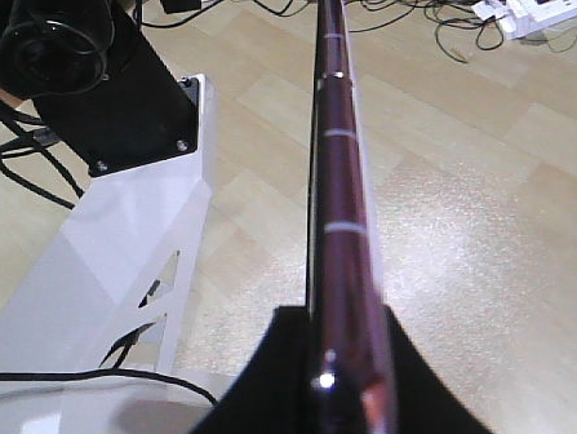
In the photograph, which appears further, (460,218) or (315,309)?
(460,218)

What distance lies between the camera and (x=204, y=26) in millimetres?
1850

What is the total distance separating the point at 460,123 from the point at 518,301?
0.44 meters

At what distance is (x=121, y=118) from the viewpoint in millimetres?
504

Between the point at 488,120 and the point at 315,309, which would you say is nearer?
the point at 315,309

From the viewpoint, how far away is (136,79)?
48.1 centimetres

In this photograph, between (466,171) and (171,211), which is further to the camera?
(466,171)

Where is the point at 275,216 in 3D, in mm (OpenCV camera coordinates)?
(-26, -1, 1412)

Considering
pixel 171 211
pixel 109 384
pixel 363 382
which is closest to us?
pixel 363 382

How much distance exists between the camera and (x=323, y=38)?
17.3 centimetres

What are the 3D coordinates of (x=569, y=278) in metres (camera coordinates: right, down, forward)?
(0.513, 0.112, 1.137)

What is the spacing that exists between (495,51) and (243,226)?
2.350ft

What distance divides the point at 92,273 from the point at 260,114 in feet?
3.65

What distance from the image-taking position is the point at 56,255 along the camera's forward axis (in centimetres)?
55.5

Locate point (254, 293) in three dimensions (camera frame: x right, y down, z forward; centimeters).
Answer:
(-6.7, 15.9, 132.7)

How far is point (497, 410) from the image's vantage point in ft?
3.49

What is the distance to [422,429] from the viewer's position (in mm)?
77

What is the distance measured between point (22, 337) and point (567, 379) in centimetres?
88.7

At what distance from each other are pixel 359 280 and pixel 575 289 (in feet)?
3.77

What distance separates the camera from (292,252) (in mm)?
1350

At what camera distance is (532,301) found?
113.8cm

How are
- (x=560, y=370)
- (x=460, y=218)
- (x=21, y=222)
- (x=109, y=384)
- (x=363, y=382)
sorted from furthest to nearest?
(x=21, y=222) > (x=460, y=218) > (x=560, y=370) > (x=109, y=384) > (x=363, y=382)

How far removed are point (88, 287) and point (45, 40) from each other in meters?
0.19
